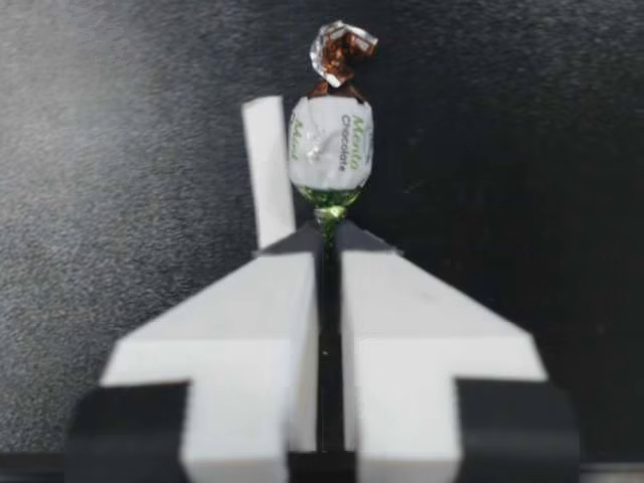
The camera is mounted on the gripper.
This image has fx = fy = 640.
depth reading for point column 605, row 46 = 13.6 cm
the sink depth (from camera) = Not visible
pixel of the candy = column 332, row 141
